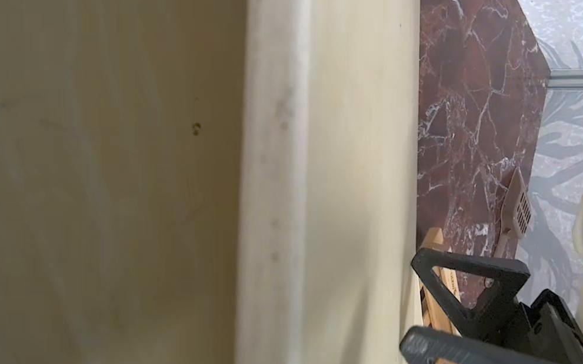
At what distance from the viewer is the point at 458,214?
0.496m

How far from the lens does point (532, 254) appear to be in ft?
2.359

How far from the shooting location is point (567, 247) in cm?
67.3

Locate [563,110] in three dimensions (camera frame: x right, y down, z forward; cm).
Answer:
(57.0, -14.1, 72.8)

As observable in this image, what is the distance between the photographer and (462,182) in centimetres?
49.1

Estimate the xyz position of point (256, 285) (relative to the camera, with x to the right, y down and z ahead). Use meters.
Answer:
(-0.004, 0.015, 0.063)

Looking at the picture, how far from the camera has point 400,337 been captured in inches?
8.27

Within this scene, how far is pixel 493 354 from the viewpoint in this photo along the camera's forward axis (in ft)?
0.552

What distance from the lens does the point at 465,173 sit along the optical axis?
1.623 ft

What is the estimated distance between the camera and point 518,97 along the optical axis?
1.929 ft

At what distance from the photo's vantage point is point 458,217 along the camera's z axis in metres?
0.497
